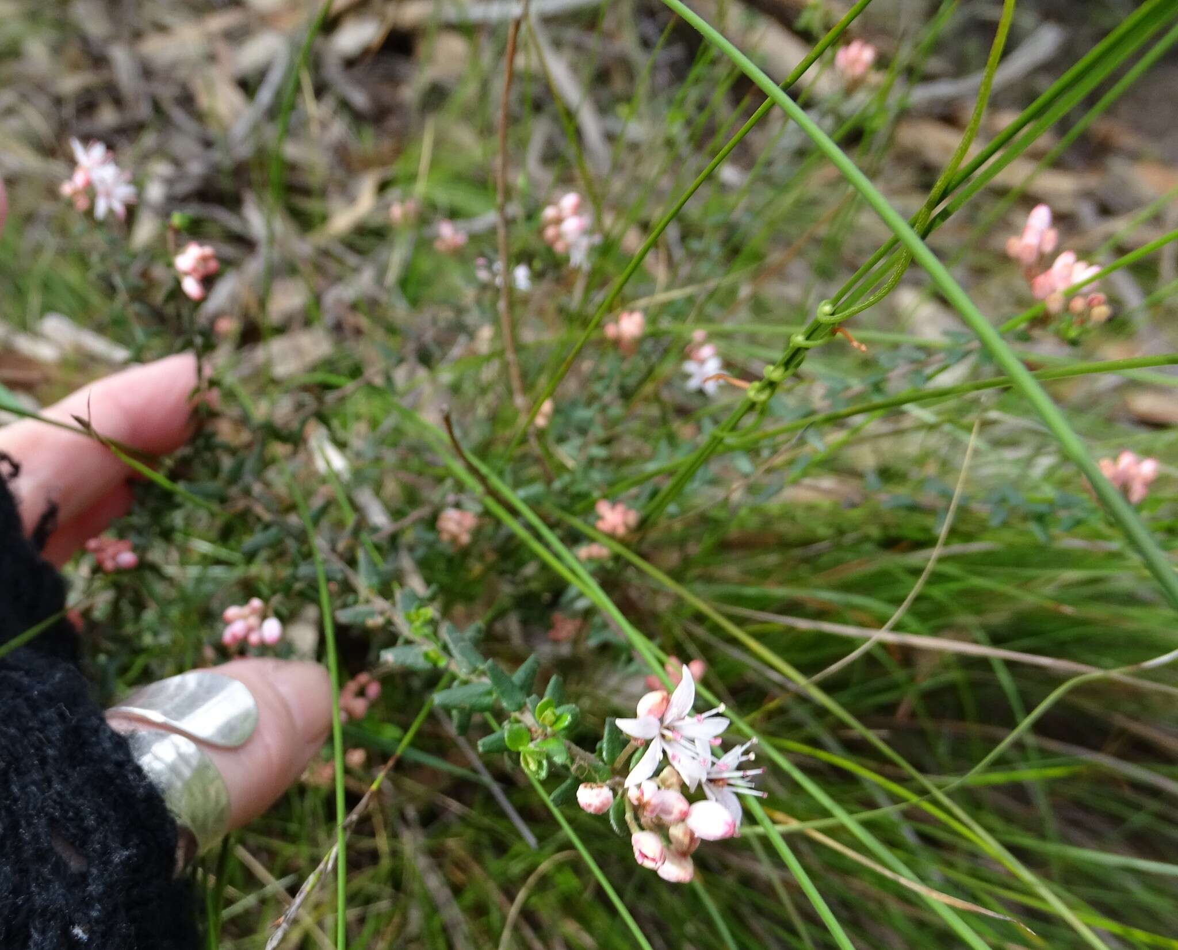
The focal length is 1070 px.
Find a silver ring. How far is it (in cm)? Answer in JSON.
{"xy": [178, 747], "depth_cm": 13.6}
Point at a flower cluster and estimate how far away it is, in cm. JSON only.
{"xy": [665, 793], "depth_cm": 10.9}
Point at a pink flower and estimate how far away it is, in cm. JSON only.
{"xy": [676, 736], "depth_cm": 11.5}
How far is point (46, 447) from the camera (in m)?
0.175
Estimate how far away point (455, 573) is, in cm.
18.7
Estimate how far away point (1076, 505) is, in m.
0.166
